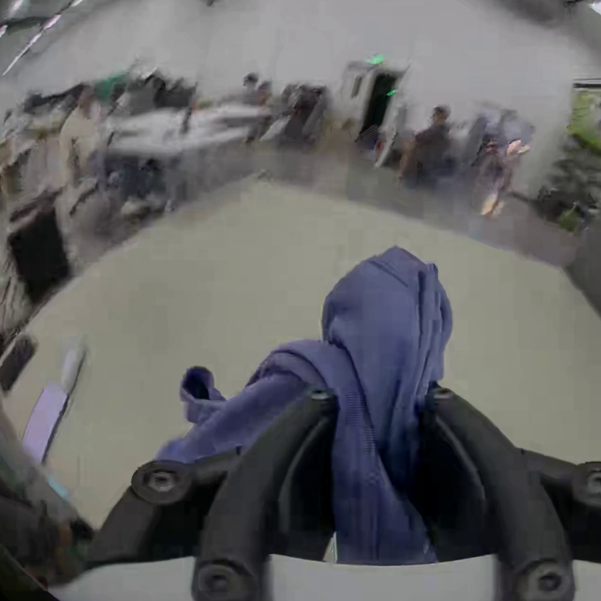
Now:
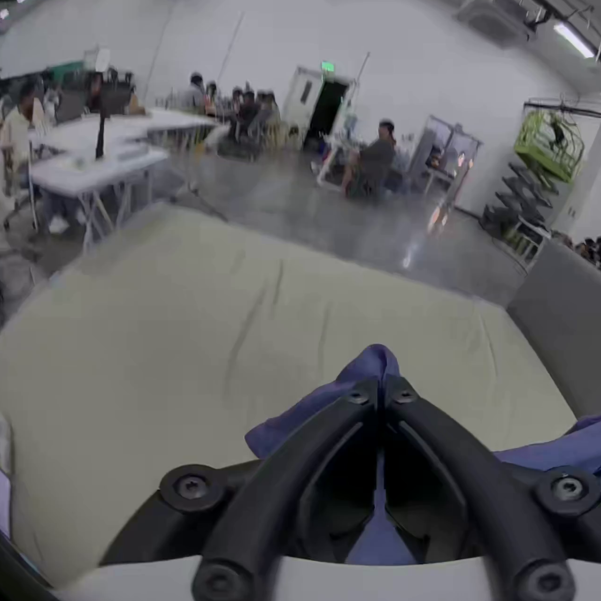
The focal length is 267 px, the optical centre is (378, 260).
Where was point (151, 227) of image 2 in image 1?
[235, 194]
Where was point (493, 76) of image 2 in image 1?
[538, 59]
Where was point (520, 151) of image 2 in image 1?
[572, 133]
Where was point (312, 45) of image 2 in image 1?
[356, 40]
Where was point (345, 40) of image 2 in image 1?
[388, 33]
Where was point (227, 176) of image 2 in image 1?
[288, 165]
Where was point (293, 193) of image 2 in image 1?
[353, 179]
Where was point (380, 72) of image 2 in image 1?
[426, 62]
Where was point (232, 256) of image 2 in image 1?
[314, 215]
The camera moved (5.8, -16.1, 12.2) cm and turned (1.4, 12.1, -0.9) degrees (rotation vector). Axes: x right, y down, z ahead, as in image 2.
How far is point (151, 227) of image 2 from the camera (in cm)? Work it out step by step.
In image 1: (235, 194)
Lens distortion: too large to triangulate
Depth ≈ 86.0 cm
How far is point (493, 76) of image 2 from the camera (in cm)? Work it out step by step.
In image 1: (538, 59)
Lens distortion: too large to triangulate
Depth ≈ 565.3 cm
